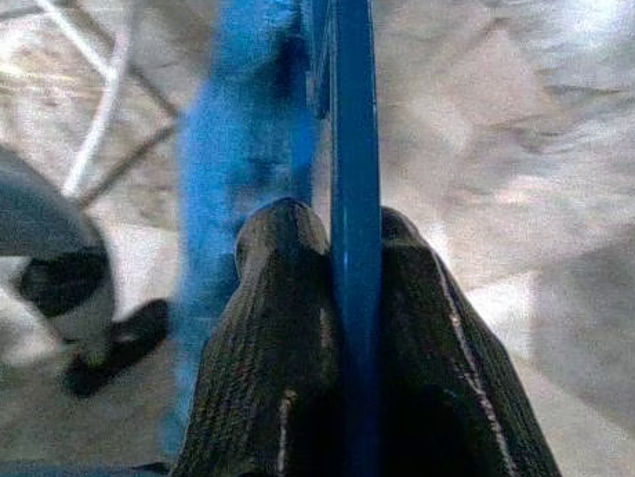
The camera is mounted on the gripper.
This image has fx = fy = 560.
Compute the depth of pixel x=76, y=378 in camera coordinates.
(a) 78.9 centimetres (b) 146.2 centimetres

a

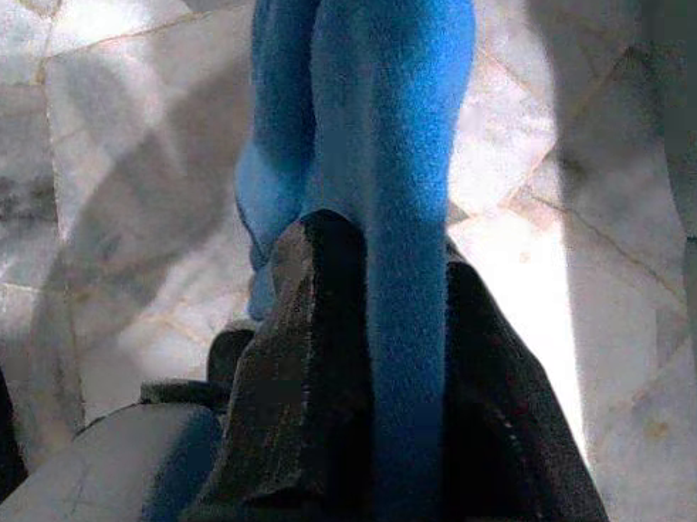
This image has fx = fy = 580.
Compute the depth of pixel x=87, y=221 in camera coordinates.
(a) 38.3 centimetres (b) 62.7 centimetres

b

